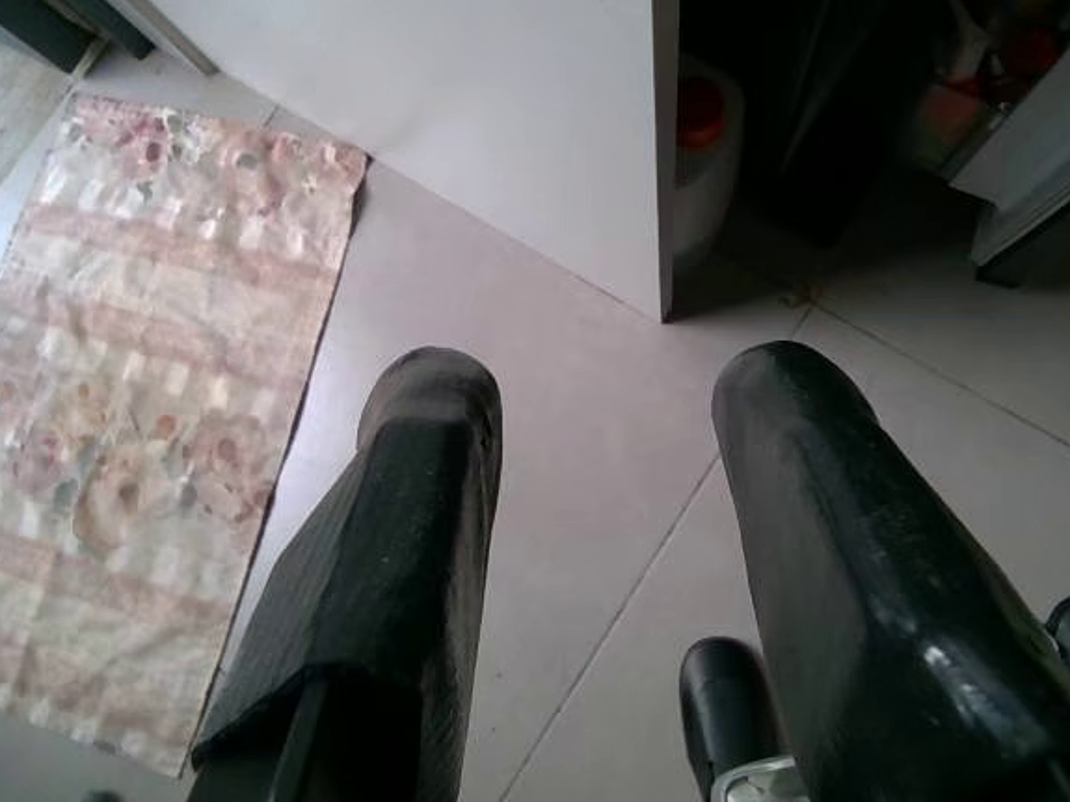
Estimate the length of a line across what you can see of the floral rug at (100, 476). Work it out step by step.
True size ≈ 62.6 cm
Edge pixels: (24, 717), (214, 117)
Size in pixels = √((214 − 24)² + (717 − 117)²) = 629 px
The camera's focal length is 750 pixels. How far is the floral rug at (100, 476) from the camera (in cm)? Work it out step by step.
Depth = focal length × true size ÷ size in pixels = 750 × 62.6 ÷ 629 = 74.6 cm
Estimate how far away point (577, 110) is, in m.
0.343
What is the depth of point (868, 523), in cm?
6.3
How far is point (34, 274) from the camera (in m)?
0.809
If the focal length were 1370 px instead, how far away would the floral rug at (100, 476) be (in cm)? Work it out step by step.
Depth = focal length × true size ÷ size in pixels = 1370 × 62.6 ÷ 629 = 136.3 cm
